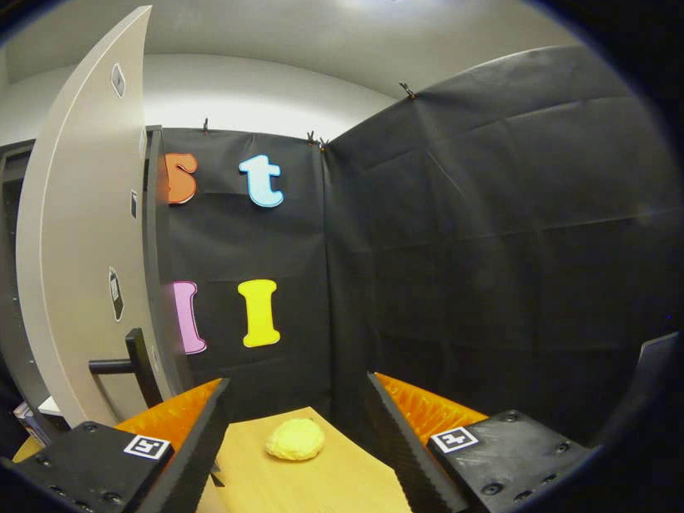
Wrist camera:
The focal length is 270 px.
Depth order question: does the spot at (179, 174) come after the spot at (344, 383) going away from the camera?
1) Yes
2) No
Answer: 2) No
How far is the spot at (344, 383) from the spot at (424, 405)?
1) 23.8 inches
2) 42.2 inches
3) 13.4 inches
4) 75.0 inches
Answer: 2) 42.2 inches
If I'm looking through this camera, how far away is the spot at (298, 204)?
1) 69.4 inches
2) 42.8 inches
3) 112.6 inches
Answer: 2) 42.8 inches
